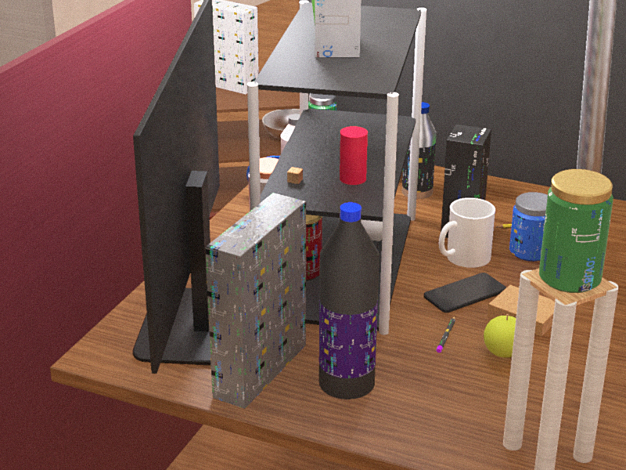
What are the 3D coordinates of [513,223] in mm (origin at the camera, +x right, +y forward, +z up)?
(371, 2162, 21)

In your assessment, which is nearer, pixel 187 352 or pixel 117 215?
pixel 187 352

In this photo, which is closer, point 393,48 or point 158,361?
point 158,361

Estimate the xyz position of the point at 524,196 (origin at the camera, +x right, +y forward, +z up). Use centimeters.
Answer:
(39.2, 216.4, 7.2)

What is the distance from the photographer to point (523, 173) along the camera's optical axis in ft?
8.202

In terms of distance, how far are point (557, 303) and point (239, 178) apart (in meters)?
1.984

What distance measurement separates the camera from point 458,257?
2150 mm

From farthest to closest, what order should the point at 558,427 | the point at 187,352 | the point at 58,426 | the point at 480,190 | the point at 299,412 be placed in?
1. the point at 58,426
2. the point at 480,190
3. the point at 187,352
4. the point at 299,412
5. the point at 558,427

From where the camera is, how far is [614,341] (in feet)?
6.374

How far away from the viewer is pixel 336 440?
1.717m

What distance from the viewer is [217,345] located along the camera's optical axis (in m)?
1.750

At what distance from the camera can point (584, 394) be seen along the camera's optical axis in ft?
5.329

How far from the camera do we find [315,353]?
1910 mm

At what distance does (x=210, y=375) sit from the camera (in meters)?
1.856

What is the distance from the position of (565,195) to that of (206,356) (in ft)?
2.258

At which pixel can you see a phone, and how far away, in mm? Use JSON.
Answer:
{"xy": [464, 292], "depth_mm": 2061}

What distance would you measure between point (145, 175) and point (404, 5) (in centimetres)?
107.2

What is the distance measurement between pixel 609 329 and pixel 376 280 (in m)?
0.350

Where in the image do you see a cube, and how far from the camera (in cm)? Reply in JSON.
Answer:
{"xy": [295, 175], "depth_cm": 195.5}
